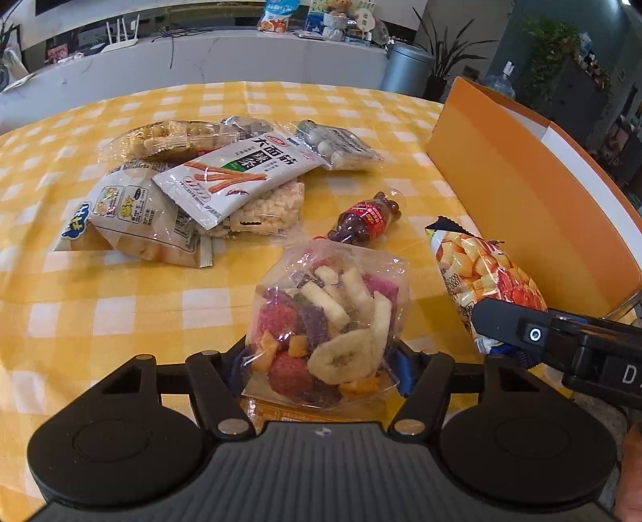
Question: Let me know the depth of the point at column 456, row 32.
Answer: Approximately 55.3 inches.

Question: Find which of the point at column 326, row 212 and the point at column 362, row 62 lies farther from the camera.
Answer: The point at column 362, row 62.

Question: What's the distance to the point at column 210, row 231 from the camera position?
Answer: Approximately 7.5 inches.

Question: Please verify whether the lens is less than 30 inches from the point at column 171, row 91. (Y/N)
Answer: Y.

